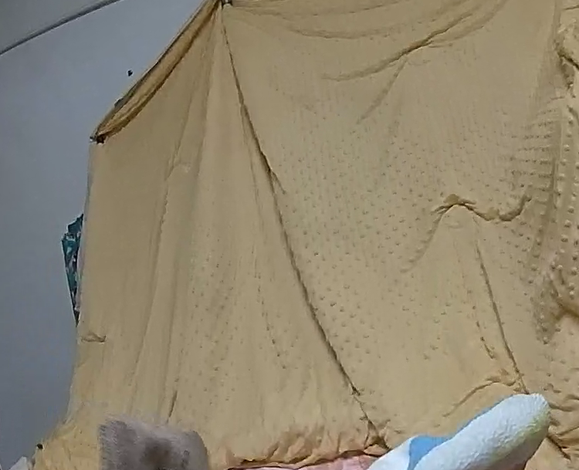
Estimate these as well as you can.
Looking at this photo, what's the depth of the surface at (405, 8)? 122.4 cm
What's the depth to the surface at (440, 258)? 101.8 cm
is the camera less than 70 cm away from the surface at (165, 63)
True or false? false
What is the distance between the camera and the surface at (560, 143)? 78.0 cm
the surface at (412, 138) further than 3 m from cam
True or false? false
